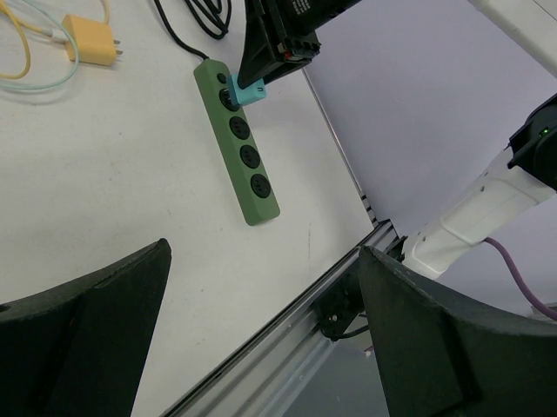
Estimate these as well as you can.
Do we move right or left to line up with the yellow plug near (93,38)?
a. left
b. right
a.
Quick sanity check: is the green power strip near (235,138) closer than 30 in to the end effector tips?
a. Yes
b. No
a.
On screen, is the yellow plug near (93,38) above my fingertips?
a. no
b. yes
b.
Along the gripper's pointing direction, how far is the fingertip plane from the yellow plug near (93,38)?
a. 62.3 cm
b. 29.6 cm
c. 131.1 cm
b.
